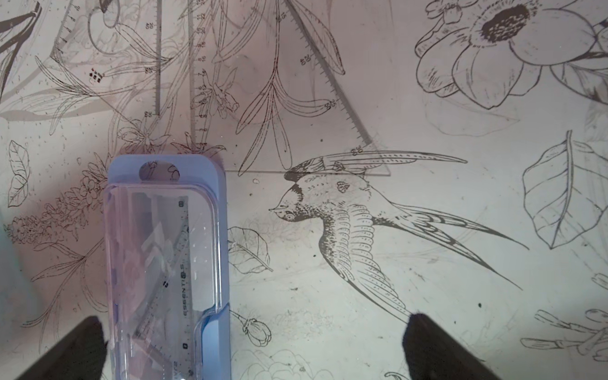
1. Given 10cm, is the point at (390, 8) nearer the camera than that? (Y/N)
N
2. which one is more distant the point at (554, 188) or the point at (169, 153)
the point at (169, 153)
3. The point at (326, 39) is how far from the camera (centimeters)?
approximately 20.3cm
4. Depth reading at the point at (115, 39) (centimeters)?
approximately 23.1cm
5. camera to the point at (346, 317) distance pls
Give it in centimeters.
approximately 22.9cm
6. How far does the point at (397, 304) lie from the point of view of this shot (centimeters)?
approximately 22.1cm
